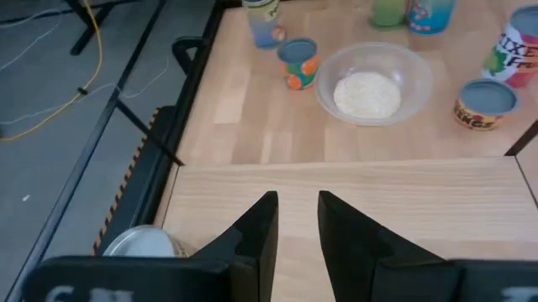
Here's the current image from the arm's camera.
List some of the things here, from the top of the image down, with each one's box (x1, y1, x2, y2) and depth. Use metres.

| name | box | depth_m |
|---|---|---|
| short tin can | [408, 0, 456, 34] | 0.451 |
| short tin can | [242, 0, 286, 48] | 0.503 |
| short tin can | [482, 5, 538, 88] | 0.353 |
| short tin can | [277, 38, 319, 90] | 0.425 |
| clear plastic bowl | [315, 43, 433, 126] | 0.388 |
| white rice | [334, 72, 401, 119] | 0.418 |
| short tin can | [453, 79, 520, 131] | 0.348 |
| short tin can | [103, 225, 188, 258] | 0.226 |

